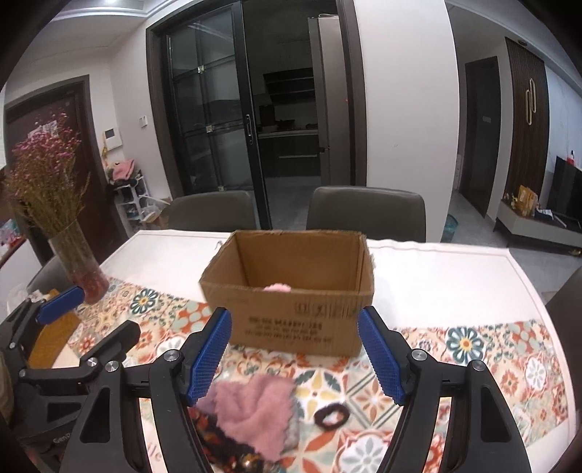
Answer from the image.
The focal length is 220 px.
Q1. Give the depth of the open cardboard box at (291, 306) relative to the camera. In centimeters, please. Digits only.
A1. 27.1

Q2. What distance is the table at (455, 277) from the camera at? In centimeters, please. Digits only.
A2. 44.1

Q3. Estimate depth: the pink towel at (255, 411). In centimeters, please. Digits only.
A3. 24.2

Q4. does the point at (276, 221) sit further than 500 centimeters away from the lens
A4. no

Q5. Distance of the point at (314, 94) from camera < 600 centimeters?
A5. yes

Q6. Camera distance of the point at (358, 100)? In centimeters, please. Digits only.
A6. 101.6

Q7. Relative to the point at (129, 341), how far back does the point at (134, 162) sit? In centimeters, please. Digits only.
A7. 145.9

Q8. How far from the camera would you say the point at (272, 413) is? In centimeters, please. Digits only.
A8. 23.8

